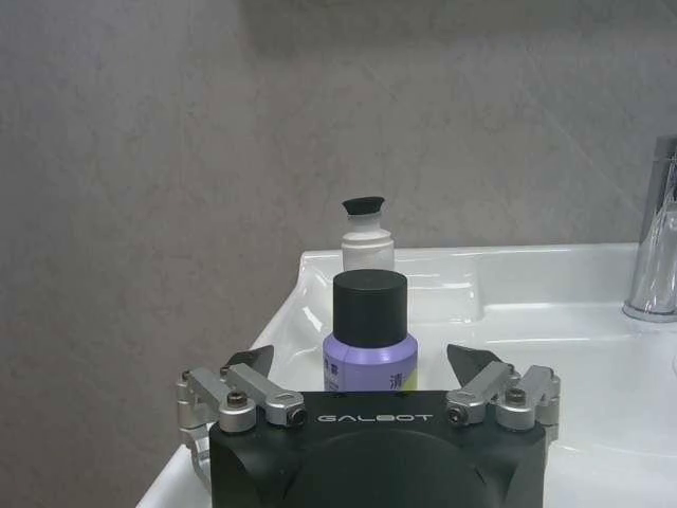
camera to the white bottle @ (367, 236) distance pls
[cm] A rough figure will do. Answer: 31 cm.
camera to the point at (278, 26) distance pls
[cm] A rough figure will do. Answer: 48 cm.
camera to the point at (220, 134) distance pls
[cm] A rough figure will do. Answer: 51 cm.
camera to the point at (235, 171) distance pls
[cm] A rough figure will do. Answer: 52 cm.
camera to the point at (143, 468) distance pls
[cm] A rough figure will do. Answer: 63 cm.
